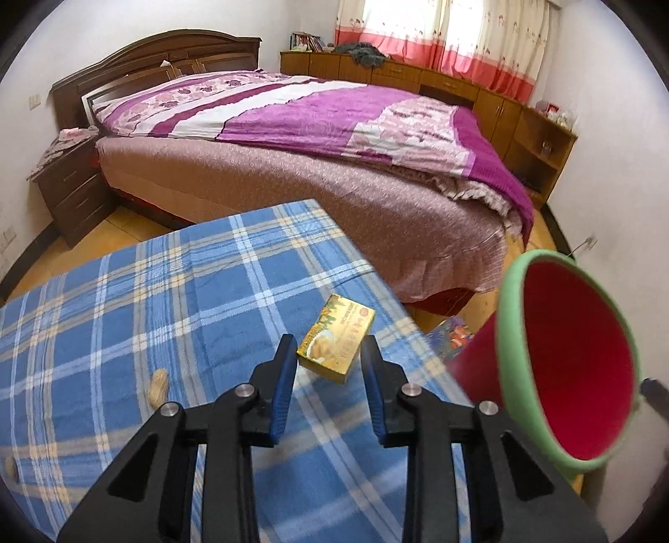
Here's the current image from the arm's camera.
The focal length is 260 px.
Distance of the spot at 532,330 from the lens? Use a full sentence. The distance between the lens and the spot at 532,330 is 28.2 cm.
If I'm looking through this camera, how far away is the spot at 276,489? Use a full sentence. Judging by eye, the spot at 276,489 is 10.2 cm from the camera.
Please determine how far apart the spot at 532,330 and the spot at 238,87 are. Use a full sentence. The spot at 238,87 lies at a distance from the spot at 532,330 of about 191.6 cm.
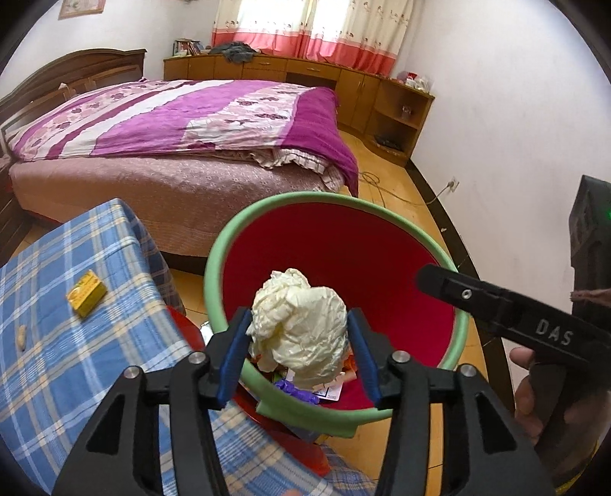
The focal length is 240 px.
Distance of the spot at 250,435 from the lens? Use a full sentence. The distance between the lens and the spot at 250,435 is 12.1 cm.
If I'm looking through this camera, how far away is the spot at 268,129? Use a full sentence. Judging by eye, the spot at 268,129 is 54.2 cm from the camera.
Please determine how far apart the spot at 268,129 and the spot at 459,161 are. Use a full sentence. The spot at 459,161 lies at a distance from the spot at 268,129 of about 136.0 cm.
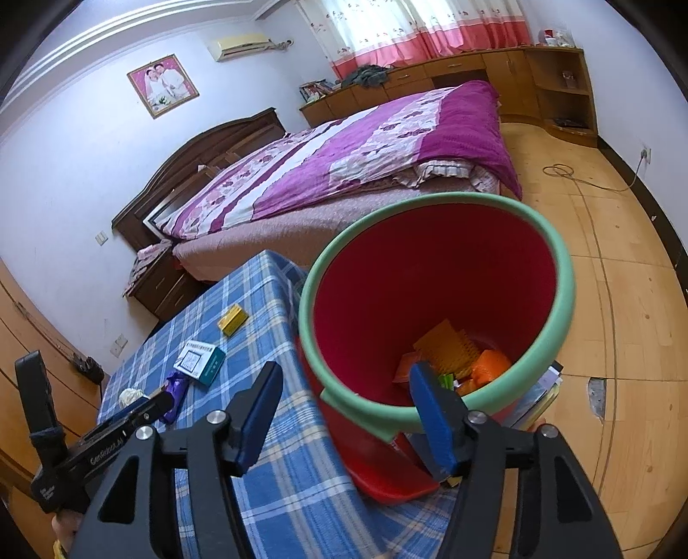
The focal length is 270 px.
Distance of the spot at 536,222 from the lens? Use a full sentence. The distance between the lens and the spot at 536,222 is 17.3 cm.
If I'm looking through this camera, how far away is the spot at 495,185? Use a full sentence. Judging by eye, the spot at 495,185 is 45.7 cm from the camera.
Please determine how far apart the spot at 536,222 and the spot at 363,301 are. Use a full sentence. The spot at 363,301 lies at a distance from the spot at 536,222 of about 21.6 cm.
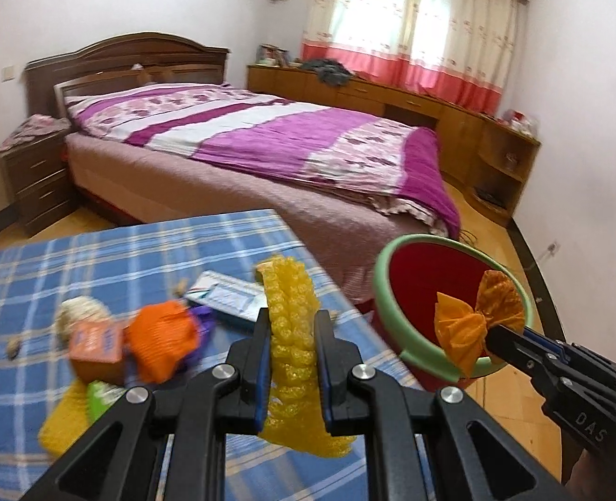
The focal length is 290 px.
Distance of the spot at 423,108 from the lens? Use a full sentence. The distance between the lens and the spot at 423,108 is 251.6 cm.
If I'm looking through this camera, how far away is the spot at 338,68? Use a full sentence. Judging by eye, the spot at 338,68 is 272.8 cm from the camera.
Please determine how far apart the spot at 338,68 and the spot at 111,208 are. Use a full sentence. The spot at 111,208 lies at a distance from the spot at 338,68 of about 273.6 cm.
